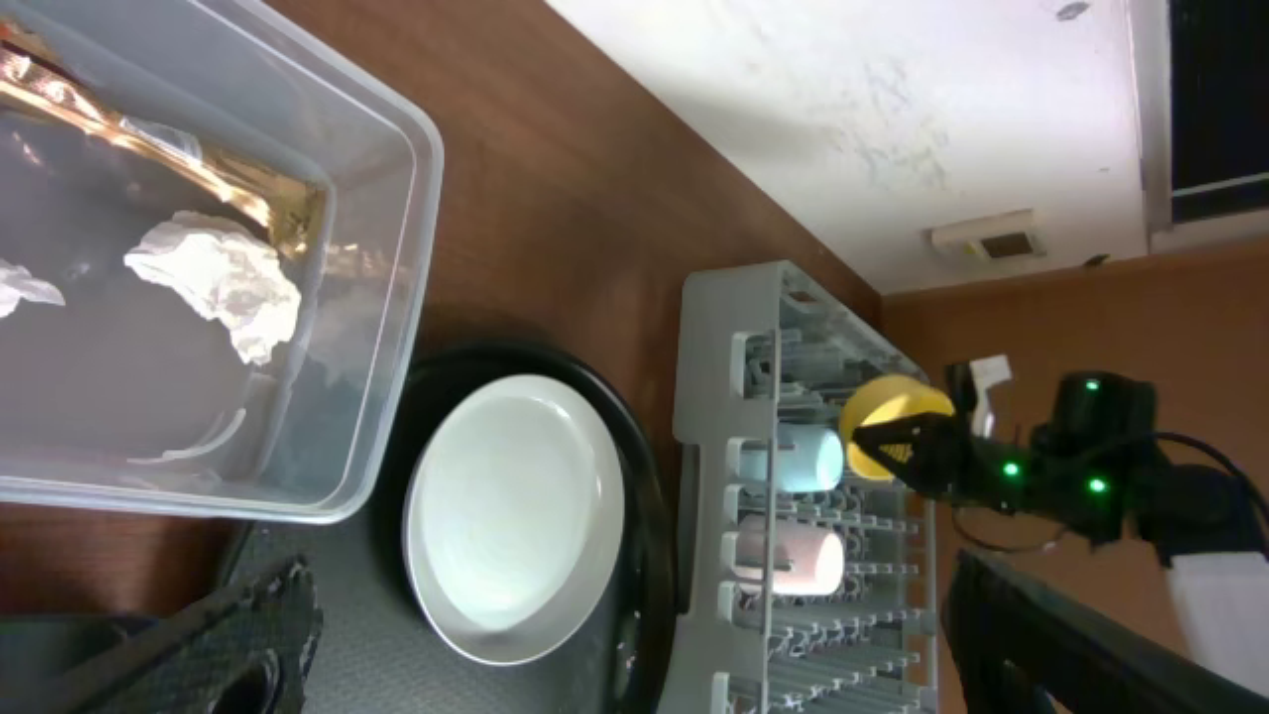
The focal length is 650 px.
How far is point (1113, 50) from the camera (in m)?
0.538
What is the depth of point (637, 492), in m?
0.542
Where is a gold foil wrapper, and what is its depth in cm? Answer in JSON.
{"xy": [274, 199], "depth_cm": 31.0}
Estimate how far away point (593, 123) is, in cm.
55.7
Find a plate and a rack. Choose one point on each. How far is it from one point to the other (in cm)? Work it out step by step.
Plate: pixel (512, 498), depth: about 44.5 cm
Rack: pixel (764, 365), depth: about 58.2 cm
Difference in the image plane: about 22.0 cm
Depth difference = 58.2 - 44.5 = 13.7 cm
Straight-line distance = sqrt(difference in the image plane^2 + depth difference^2) = sqrt(22.0^2 + 13.7^2) = 25.9 cm
